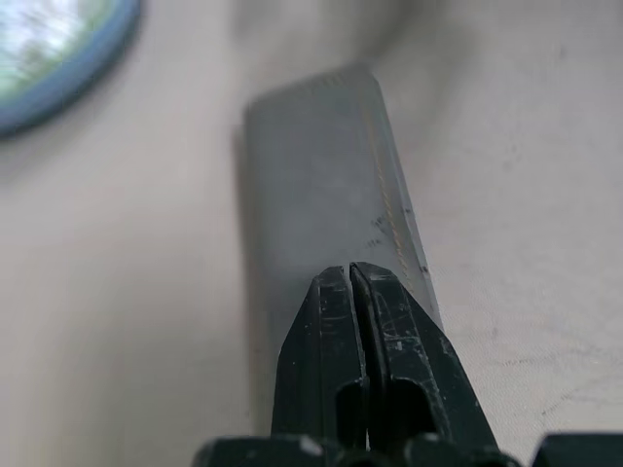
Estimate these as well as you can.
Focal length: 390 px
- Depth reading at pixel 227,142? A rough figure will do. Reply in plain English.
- Roughly 174 mm.
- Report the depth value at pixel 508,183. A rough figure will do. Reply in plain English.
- About 149 mm.
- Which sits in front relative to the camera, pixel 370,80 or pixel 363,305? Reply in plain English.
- Closer: pixel 363,305
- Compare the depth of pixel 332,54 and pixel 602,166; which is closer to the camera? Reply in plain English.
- Pixel 602,166 is the nearer one.
